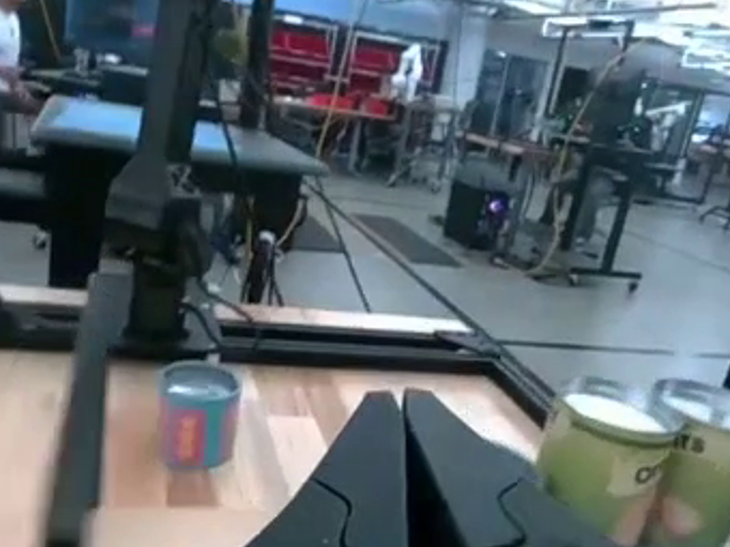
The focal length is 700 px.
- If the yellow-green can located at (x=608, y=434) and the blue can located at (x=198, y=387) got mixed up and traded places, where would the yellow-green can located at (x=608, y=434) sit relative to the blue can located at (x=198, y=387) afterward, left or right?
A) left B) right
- A
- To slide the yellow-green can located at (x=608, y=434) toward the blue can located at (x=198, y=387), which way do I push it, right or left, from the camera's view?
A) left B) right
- A
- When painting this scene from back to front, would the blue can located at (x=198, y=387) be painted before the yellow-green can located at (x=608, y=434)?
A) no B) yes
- B
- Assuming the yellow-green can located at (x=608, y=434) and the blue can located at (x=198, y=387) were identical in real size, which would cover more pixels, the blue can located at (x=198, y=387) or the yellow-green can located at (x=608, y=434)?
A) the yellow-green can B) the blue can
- A
